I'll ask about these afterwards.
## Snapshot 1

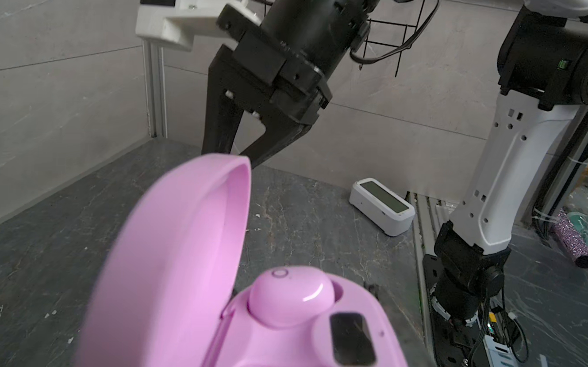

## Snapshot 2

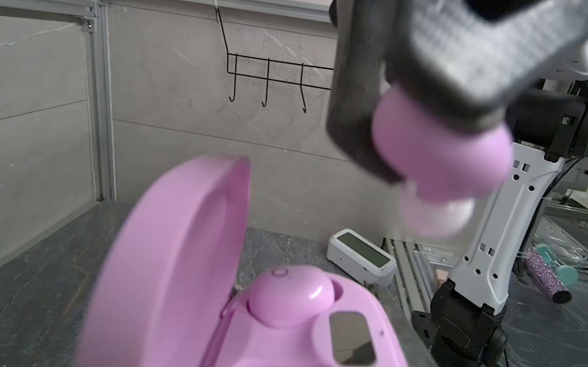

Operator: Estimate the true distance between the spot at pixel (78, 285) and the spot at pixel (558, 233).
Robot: Just about 120.5 cm.
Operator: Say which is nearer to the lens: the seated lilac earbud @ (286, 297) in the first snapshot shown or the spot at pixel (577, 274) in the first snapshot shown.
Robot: The closer one is the seated lilac earbud @ (286, 297) in the first snapshot shown.
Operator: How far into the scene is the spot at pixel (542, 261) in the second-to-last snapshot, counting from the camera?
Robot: Depth: 61.6 cm.
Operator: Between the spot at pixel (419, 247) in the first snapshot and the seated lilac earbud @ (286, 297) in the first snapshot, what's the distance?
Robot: I get 60.4 cm.
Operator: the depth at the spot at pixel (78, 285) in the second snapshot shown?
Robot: Maybe 54.1 cm.
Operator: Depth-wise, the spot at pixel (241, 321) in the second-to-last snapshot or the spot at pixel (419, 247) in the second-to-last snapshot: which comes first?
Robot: Should be the spot at pixel (241, 321) in the second-to-last snapshot.
